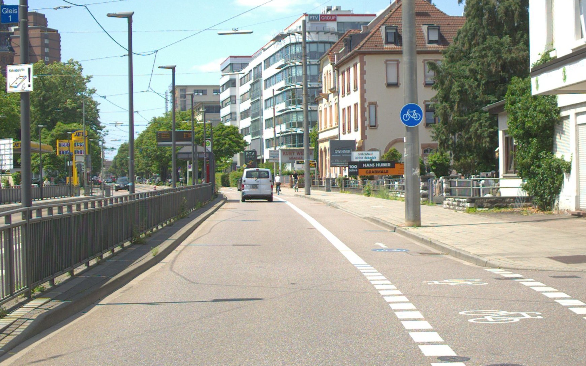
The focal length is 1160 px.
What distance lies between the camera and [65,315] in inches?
447

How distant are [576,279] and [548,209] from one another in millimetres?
19839

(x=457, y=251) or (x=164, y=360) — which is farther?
(x=457, y=251)

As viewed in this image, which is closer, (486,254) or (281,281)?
(281,281)

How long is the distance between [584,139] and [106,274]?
19069 mm

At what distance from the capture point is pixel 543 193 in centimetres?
3426

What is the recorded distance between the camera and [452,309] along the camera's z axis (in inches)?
478

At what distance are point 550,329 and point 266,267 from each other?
26.6ft

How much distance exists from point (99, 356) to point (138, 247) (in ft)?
38.2

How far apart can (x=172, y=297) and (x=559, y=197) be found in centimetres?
2183

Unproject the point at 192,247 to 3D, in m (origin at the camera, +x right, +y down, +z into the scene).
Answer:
(-2.01, 1.28, 23.12)

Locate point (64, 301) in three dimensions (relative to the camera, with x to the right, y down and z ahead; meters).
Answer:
(-2.41, 1.25, 12.20)

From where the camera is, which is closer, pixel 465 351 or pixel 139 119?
pixel 465 351

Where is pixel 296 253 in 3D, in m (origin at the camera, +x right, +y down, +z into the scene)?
(0.06, 1.32, 21.95)

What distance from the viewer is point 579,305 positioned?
12143 mm

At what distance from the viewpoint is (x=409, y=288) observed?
14.3 metres

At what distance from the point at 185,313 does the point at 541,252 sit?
939 cm

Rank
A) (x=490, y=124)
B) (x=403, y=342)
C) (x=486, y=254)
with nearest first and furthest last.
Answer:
(x=403, y=342) < (x=486, y=254) < (x=490, y=124)

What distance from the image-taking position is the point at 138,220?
2161 cm

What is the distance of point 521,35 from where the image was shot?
55281 mm

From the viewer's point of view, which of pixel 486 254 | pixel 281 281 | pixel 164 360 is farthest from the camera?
pixel 486 254

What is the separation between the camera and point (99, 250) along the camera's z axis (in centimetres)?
1673

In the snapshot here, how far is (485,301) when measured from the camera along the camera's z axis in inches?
500
